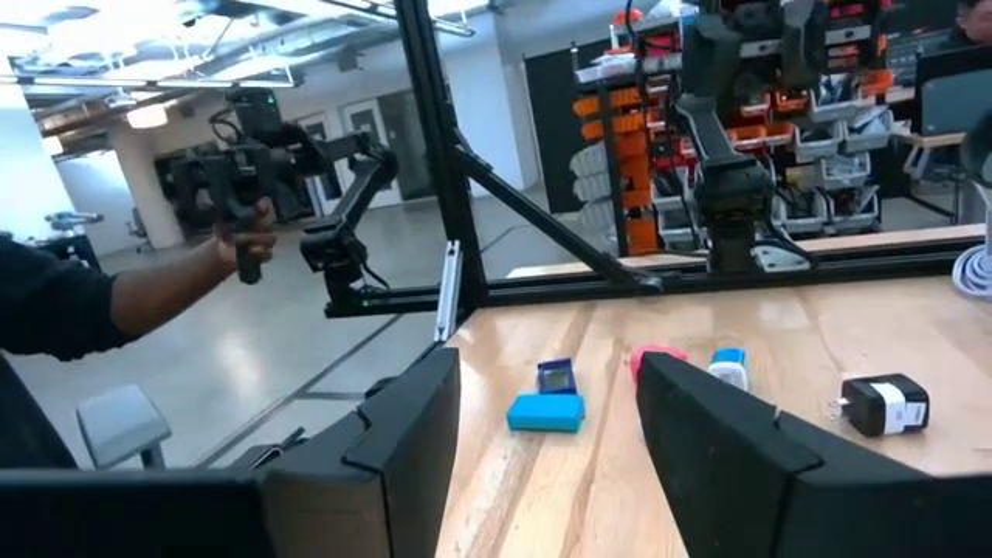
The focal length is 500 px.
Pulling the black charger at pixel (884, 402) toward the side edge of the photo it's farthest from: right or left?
left
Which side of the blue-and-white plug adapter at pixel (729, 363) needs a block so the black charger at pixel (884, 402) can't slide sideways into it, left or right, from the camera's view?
right
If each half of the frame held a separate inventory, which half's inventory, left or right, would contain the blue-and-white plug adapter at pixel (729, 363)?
right
